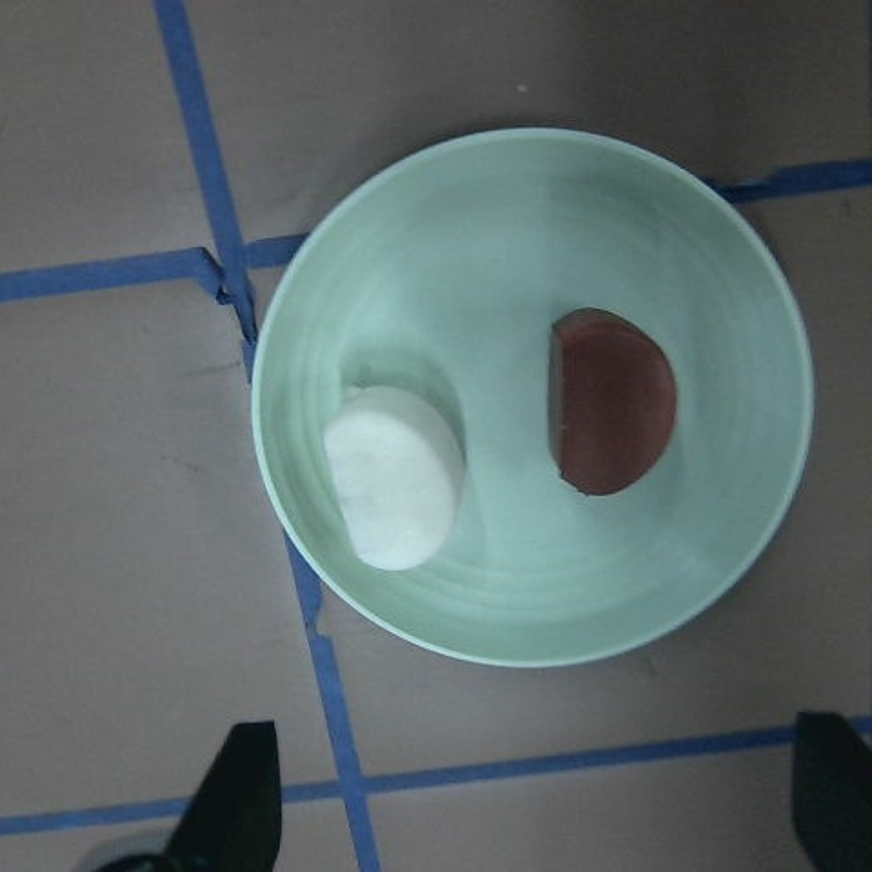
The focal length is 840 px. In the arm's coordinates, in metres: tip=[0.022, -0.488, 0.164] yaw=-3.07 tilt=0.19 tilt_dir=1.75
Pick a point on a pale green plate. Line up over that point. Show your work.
Pale green plate: at (433, 282)
Going straight down, the gripper lands at: (489, 457)
Offset right in the image ~ -0.019 m
Offset up in the image ~ 0.068 m
Image right, in the arm's axes = (cos(yaw), sin(yaw)) = (cos(-3.07), sin(-3.07)) = (-0.997, -0.072)
Image up, in the arm's axes = (-sin(yaw), cos(yaw)) = (0.072, -0.997)
Move = offset right * image right + offset up * image up = -0.019 * (-0.997, -0.072) + 0.068 * (0.072, -0.997) = (0.024, -0.066) m
Target = tip + move = (0.022, -0.488) + (0.024, -0.066) = (0.046, -0.554) m
Distance to move = sqrt(0.024**2 + (-0.066)**2) = 0.070 m
Lined up to begin with (within 0.02 m)? 0.070 >= 0.02, so no
